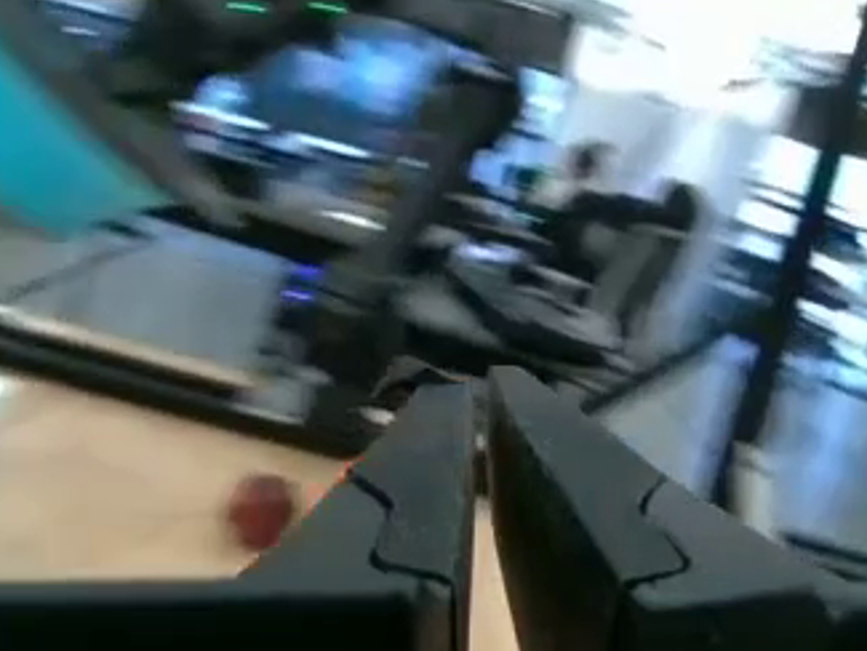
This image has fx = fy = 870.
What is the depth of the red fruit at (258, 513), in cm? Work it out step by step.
Actual size ~ 4.7 cm
Endpoints: (243, 545), (276, 478)
Size in pixels = sqrt((276 - 243)**2 + (545 - 478)**2) = 75 px
Depth = focal length * actual size / size in pixels = 870 * 4.7 / 75 = 54.5 cm
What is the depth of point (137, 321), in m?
3.580
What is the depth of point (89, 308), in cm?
363.7
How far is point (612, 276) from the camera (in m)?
3.217
